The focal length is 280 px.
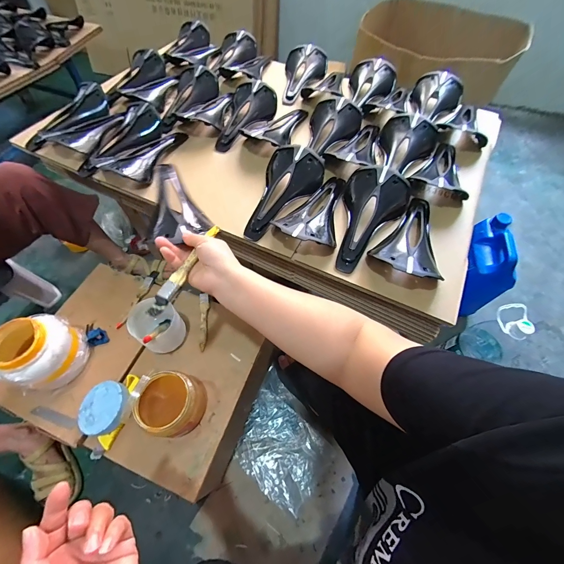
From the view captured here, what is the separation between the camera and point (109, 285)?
2.311 ft

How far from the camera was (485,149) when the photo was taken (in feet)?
2.200

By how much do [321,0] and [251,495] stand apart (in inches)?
84.68

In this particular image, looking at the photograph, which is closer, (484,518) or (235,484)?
(484,518)

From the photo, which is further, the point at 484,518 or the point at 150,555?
the point at 150,555

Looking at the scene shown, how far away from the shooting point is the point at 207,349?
633 mm

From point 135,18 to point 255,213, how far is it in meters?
1.631

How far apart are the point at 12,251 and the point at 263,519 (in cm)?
95.1

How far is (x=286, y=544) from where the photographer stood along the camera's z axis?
0.641m

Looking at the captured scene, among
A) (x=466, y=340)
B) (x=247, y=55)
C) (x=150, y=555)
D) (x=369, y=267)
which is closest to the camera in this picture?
(x=369, y=267)

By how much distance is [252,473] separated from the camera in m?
0.705

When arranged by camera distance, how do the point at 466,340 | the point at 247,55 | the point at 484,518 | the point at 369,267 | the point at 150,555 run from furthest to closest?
the point at 247,55 → the point at 466,340 → the point at 150,555 → the point at 369,267 → the point at 484,518

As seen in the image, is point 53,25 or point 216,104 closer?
point 216,104

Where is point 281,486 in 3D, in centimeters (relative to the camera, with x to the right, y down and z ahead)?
(-0.2, 51.0, 69.3)

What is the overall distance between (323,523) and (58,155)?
42.74 inches

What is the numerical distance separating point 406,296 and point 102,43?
2086mm

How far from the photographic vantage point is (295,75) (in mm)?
813

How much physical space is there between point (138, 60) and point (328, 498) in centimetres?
130.1

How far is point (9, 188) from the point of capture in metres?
0.599

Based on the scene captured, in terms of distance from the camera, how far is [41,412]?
559mm

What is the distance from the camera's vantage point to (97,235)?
811 millimetres

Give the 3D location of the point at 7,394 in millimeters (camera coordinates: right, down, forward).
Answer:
(-577, 235, 584)

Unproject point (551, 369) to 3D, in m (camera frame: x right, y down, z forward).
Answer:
(0.815, 0.265, 0.842)
